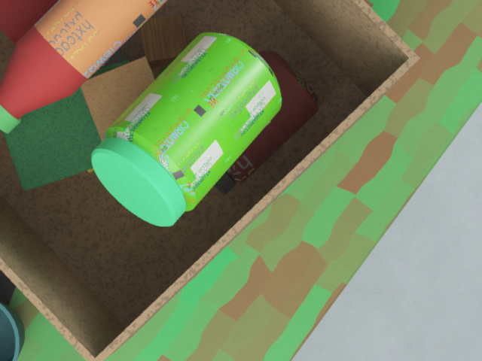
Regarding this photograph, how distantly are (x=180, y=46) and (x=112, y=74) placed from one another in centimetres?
11.1

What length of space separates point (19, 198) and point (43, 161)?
0.388 ft

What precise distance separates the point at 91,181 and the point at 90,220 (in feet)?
0.11

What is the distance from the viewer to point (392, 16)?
0.94 metres

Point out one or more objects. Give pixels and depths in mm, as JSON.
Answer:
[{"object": "jar", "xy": [187, 128], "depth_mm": 702}]

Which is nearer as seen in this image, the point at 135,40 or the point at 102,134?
the point at 102,134

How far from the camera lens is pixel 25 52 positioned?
76.7 cm

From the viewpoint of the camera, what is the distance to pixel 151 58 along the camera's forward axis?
35.46 inches

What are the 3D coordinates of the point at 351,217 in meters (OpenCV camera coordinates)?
(0.096, 0.032, 0.932)

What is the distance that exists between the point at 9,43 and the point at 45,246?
18.2cm

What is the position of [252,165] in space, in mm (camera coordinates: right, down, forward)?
(10, -13, 879)

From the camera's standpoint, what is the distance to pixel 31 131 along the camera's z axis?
2.695 ft

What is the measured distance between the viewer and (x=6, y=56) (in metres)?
0.94

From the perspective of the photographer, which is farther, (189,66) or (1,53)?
(1,53)

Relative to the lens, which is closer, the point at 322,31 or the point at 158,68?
the point at 322,31

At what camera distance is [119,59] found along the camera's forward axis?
90.8 centimetres

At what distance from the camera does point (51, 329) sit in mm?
927

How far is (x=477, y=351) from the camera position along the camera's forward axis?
1.77 m
